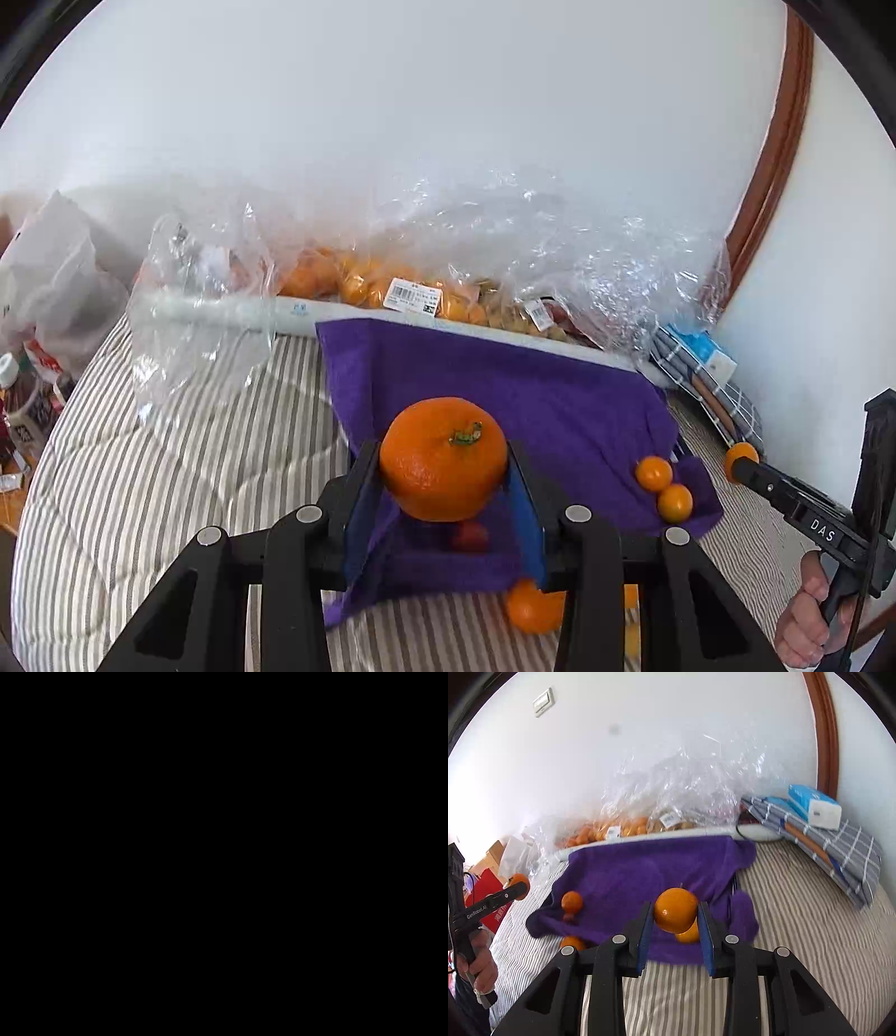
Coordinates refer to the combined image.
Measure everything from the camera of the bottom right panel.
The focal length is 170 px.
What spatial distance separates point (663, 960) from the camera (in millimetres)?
169

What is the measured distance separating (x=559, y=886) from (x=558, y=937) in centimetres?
10.4

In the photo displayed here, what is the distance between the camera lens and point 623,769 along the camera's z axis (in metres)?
0.41

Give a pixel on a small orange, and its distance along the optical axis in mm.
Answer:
[675,910], 107 mm

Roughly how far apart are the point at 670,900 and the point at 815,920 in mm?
204

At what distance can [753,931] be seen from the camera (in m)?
0.17

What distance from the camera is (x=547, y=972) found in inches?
1.89

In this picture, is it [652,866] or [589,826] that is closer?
[652,866]

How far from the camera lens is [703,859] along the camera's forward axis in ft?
0.97

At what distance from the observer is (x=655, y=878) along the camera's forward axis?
0.29 metres

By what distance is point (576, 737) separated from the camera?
0.34 metres

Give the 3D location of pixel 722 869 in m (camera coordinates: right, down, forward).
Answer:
(0.069, 0.010, 0.247)

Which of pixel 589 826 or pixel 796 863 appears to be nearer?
pixel 796 863

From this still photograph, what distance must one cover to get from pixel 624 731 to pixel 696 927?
1.546 ft

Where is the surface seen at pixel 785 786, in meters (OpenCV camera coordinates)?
(0.306, -0.211, 0.371)

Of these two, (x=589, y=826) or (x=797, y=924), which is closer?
(x=797, y=924)

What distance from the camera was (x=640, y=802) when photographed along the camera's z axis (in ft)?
1.41

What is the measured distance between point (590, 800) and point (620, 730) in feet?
0.77
